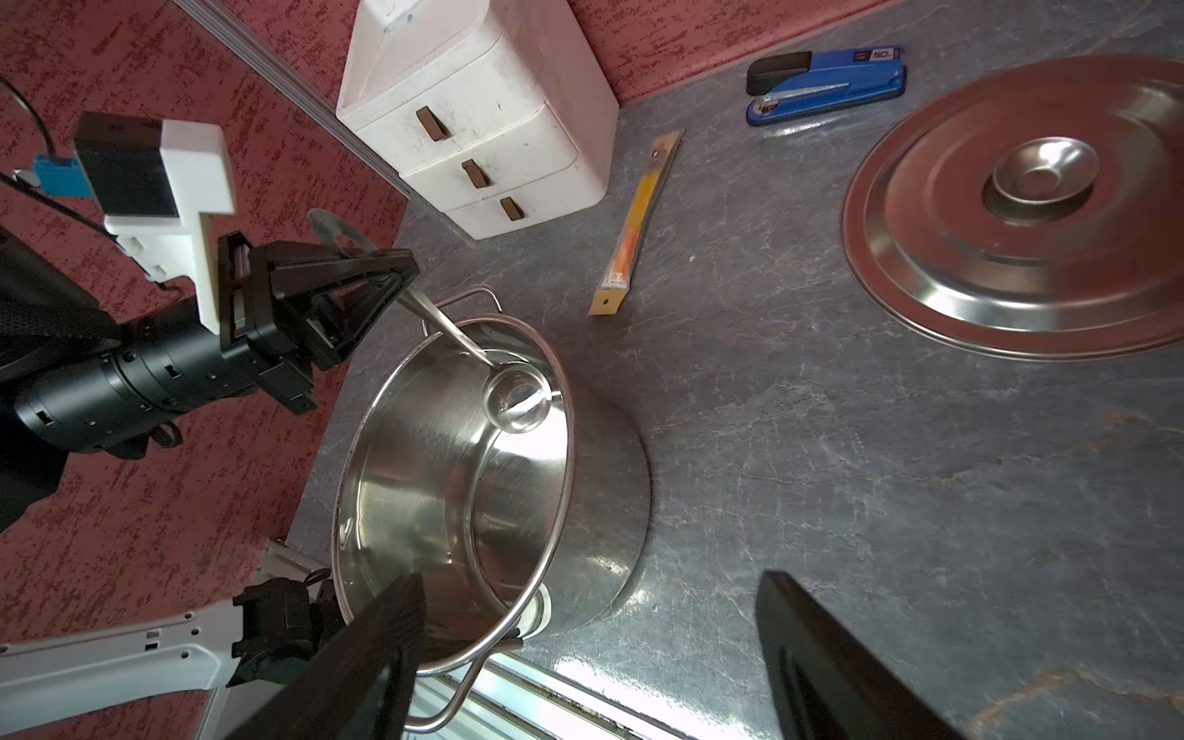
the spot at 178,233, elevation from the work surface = 14.4 inches.
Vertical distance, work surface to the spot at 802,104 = 0.6 inches.
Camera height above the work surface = 15.9 inches.
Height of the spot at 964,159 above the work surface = 0.6 inches.
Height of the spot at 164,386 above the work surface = 13.1 inches.
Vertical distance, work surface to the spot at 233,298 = 13.1 inches.
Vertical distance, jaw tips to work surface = 12.2 inches.
